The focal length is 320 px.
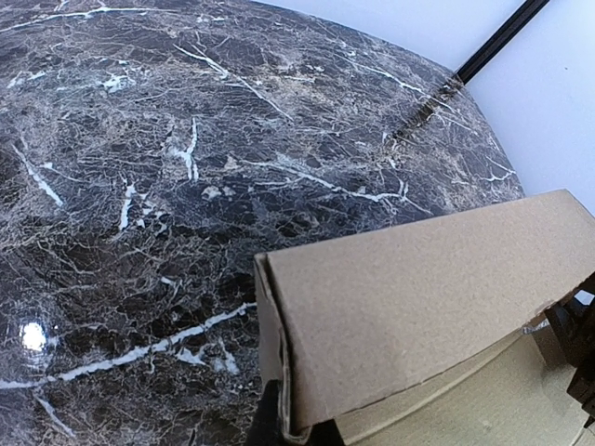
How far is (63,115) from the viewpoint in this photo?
228 millimetres

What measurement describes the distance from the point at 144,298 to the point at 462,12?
0.776 metres

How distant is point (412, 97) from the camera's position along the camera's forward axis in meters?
0.475

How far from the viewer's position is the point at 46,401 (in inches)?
5.58

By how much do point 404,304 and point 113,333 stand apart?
0.618 ft

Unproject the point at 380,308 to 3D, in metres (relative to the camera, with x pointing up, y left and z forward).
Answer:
(-0.021, -0.023, 0.075)

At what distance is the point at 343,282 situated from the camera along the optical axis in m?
0.081

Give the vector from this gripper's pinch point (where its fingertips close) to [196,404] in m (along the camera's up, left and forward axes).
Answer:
(-0.066, 0.064, 0.091)

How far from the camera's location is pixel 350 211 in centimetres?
30.6

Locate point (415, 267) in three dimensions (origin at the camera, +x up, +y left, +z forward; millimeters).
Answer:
(-12, -35, 85)

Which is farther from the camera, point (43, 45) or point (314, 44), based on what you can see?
point (314, 44)

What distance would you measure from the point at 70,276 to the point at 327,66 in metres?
0.402

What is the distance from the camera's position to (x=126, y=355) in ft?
0.590

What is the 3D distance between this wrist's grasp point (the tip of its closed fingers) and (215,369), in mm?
128

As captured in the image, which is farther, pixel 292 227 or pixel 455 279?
pixel 292 227

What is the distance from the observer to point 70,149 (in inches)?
8.66

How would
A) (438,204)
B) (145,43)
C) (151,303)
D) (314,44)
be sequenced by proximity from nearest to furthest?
(151,303), (145,43), (438,204), (314,44)

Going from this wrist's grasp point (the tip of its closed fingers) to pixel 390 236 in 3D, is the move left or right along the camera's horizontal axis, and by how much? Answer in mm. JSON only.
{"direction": "right", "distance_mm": 28}

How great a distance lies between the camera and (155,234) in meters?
0.224

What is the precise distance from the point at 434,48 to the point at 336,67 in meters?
0.385

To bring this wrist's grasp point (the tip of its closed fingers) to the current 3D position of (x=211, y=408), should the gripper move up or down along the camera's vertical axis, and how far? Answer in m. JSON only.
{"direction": "down", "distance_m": 0.070}

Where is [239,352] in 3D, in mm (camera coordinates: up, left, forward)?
(-90, 35, 211)

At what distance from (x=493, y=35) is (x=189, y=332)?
2.869 ft

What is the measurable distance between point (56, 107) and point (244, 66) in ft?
0.706

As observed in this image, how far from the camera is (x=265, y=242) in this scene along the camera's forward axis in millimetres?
257

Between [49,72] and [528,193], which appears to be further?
[528,193]

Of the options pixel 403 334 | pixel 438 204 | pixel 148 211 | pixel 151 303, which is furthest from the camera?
pixel 438 204
